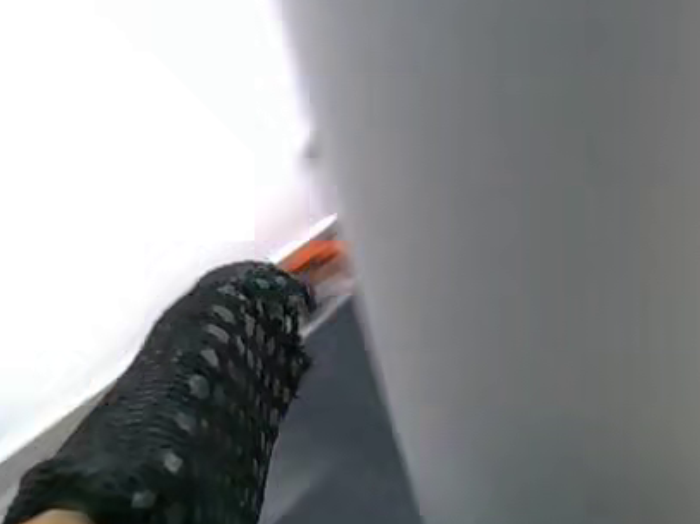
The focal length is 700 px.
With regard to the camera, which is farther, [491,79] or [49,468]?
[49,468]

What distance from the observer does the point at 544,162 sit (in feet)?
0.131

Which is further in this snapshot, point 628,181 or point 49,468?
point 49,468

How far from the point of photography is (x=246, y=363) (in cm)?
7.4

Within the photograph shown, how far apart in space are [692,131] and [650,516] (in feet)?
0.100

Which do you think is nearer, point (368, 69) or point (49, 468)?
point (368, 69)

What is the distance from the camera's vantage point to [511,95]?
39mm

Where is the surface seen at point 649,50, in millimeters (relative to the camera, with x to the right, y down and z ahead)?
(17, -12, 37)

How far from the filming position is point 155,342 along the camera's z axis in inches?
3.04

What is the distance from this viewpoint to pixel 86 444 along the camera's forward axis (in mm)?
63

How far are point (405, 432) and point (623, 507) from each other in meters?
0.019

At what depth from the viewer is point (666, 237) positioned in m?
0.042

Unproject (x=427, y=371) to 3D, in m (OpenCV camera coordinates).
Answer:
(0.006, 0.009, 0.053)

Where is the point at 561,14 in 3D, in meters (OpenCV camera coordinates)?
(0.012, -0.014, 0.036)

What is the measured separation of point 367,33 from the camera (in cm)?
4.1

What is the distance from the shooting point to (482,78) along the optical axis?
0.128 ft

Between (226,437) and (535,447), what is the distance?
30mm

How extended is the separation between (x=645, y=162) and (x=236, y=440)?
46 millimetres

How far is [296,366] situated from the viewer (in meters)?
0.085
